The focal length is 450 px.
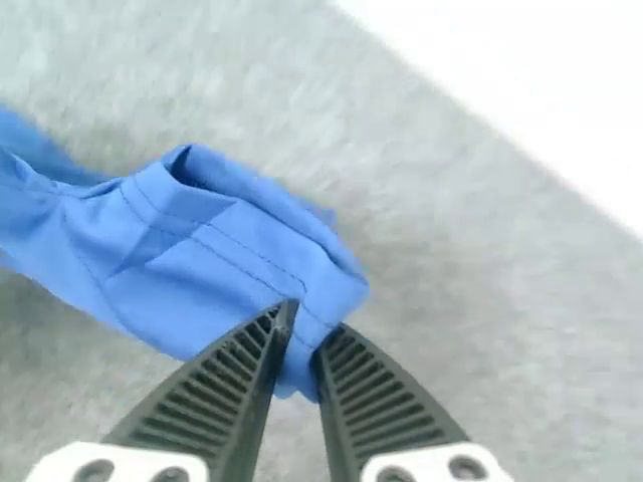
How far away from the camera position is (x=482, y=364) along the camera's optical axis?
1.268 ft

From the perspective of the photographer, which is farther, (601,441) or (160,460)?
(601,441)

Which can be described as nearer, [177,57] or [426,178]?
[177,57]

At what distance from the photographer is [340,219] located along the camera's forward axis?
37.3 cm

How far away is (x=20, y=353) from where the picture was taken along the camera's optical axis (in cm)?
28.8

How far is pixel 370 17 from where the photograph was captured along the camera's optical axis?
418mm

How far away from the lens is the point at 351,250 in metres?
0.371

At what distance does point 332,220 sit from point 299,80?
0.124 m

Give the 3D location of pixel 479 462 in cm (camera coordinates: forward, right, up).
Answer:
(7.3, 2.4, -3.6)

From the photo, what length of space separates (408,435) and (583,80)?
398 mm

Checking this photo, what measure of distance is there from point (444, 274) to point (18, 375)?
0.319m

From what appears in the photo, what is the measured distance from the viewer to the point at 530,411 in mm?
391

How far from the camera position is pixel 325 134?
0.384 metres

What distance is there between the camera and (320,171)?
14.82 inches

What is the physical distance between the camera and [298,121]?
1.243 feet

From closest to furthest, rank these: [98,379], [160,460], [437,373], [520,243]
[160,460]
[98,379]
[437,373]
[520,243]

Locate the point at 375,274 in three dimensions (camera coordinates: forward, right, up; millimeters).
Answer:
(373, 36, -27)

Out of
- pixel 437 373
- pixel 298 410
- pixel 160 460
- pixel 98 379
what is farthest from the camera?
pixel 437 373

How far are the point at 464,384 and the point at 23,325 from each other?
0.327 metres

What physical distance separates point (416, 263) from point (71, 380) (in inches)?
10.52

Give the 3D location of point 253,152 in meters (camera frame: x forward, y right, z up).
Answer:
(0.361, -0.062, 0.071)

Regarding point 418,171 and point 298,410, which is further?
point 418,171

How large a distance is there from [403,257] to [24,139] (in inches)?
11.33
